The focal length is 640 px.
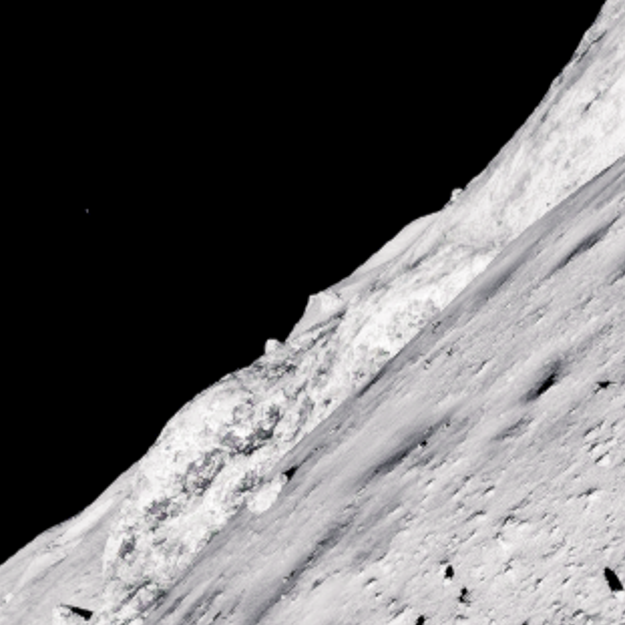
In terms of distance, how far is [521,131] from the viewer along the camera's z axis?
35.4ft

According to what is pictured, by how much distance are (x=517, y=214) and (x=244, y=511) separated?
522 cm

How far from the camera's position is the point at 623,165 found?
6.81m

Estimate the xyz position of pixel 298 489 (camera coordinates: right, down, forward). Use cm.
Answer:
(-15, 195, 675)

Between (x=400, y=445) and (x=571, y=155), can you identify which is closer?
(x=400, y=445)

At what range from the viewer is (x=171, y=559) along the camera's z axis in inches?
367

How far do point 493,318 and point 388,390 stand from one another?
1443mm

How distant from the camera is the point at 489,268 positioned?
25.9 ft

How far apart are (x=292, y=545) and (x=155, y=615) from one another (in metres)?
3.43

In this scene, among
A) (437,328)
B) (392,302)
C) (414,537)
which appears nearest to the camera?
(414,537)

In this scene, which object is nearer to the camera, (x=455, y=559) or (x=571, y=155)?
(x=455, y=559)

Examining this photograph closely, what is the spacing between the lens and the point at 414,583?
3411 mm

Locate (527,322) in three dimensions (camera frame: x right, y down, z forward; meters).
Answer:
(1.76, 0.13, 5.35)

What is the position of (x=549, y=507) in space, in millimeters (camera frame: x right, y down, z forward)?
(1185, 980, 3077)

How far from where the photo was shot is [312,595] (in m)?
4.26

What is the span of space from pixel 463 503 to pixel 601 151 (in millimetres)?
5282

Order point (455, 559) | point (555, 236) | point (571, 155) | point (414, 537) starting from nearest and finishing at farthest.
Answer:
point (455, 559) < point (414, 537) < point (555, 236) < point (571, 155)

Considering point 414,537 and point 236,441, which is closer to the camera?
point 414,537

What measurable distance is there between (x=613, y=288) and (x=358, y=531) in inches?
98.0

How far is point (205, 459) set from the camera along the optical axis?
10.8 meters

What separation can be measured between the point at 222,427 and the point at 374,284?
15.5ft

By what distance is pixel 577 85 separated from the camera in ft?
30.1

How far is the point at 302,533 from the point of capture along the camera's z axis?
17.7 feet
